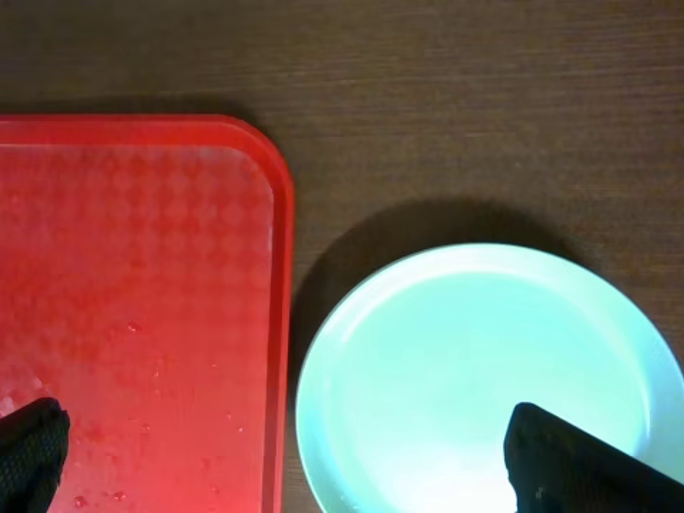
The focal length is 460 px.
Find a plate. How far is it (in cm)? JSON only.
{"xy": [482, 328], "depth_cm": 24.8}
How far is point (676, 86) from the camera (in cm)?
23.9
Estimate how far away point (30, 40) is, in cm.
30.0
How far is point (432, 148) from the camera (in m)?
0.26
